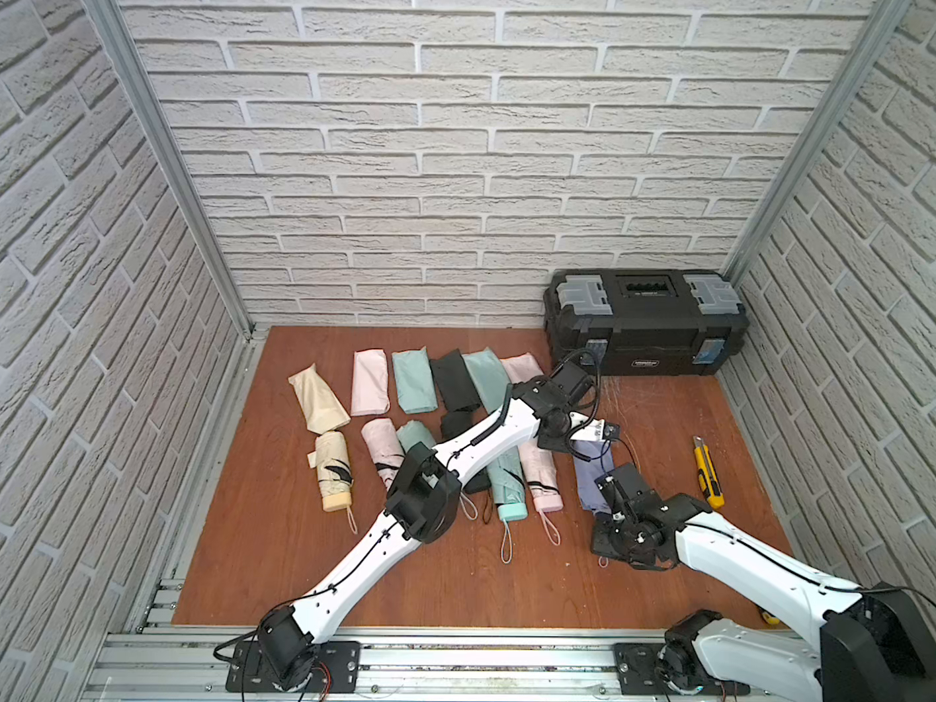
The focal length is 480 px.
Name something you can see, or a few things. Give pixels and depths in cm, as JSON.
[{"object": "beige folded umbrella", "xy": [329, 459], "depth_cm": 94.7}, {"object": "black umbrella sleeve", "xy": [455, 386], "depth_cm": 109.8}, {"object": "mint green sleeved umbrella", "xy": [413, 376], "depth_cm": 111.7}, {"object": "beige umbrella sleeve", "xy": [321, 409], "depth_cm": 104.0}, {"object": "yellow utility knife", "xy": [707, 476], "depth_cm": 95.6}, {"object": "black plastic toolbox", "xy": [671, 321], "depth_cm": 102.0}]
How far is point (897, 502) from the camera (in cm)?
72.2
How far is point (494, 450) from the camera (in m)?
0.712
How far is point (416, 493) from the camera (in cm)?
69.3
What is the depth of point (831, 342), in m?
0.843
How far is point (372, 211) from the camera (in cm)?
102.6
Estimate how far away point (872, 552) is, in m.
0.764
